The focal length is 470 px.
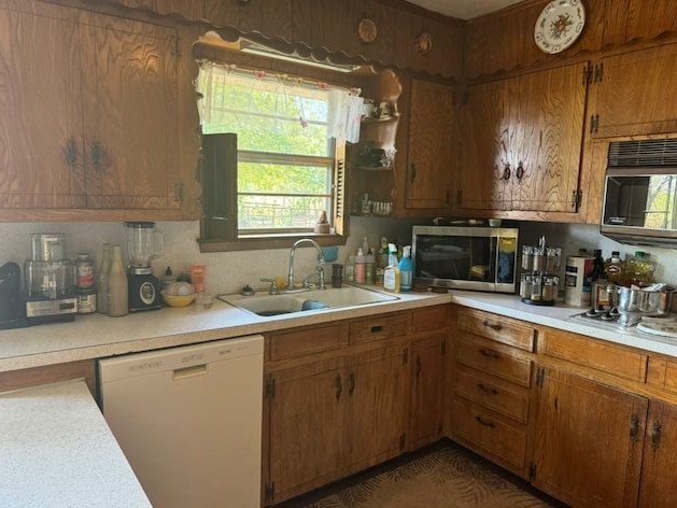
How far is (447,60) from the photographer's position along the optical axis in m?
2.83

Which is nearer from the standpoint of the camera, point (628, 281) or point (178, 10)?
point (178, 10)

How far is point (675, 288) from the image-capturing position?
238 cm

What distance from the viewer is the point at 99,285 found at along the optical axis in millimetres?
2055

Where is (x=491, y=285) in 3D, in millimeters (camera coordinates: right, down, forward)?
(893, 186, 2736)

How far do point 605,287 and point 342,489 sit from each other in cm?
168

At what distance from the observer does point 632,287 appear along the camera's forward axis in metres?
2.18

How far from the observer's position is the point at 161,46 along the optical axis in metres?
1.91

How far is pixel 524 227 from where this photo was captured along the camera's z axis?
9.98ft

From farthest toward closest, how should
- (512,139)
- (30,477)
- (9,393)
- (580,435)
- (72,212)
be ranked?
(512,139) > (580,435) > (72,212) > (9,393) > (30,477)

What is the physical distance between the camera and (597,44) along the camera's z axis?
2.31 meters

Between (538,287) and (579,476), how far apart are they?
91 cm

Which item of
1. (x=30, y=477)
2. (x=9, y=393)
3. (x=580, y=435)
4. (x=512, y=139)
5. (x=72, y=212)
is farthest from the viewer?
(x=512, y=139)

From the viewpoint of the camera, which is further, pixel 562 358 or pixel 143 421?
pixel 562 358

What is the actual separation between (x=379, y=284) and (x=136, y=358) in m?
1.57

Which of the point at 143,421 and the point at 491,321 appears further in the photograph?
the point at 491,321

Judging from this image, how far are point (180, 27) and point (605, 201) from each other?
7.00 feet

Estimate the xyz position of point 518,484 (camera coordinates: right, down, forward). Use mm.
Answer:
(949, 1219, 2472)

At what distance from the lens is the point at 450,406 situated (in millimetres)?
2791

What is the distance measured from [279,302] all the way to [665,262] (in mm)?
2048

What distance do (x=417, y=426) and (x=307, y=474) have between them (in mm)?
728

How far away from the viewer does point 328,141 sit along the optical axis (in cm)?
298

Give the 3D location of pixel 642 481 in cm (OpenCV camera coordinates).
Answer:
(128, 96, 198)
